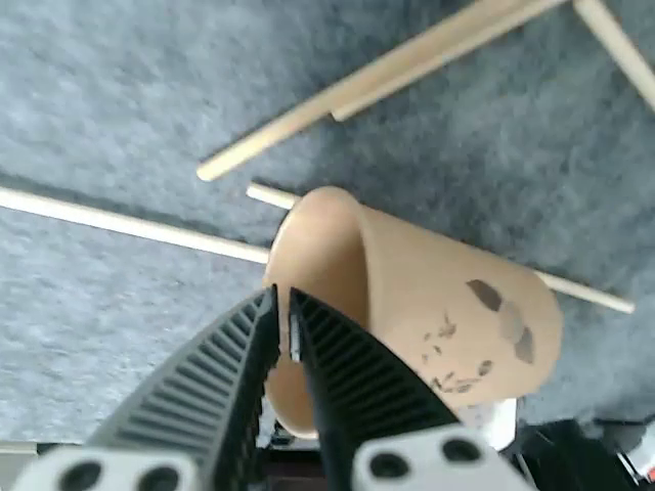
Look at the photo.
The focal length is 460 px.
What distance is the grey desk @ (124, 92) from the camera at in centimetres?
It's roughly 13.6 cm from the lens.
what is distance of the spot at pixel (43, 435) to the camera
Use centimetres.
Its depth is about 22.8 cm.
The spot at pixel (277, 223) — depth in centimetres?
17.0 cm, roughly.
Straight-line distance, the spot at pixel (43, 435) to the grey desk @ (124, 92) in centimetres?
Somewhere around 18.5 cm.
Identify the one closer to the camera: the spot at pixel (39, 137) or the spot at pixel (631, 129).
The spot at pixel (39, 137) is nearer the lens.
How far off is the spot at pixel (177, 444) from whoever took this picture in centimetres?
About 7.9 cm.
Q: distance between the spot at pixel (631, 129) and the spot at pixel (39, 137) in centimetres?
approx 19.8 cm
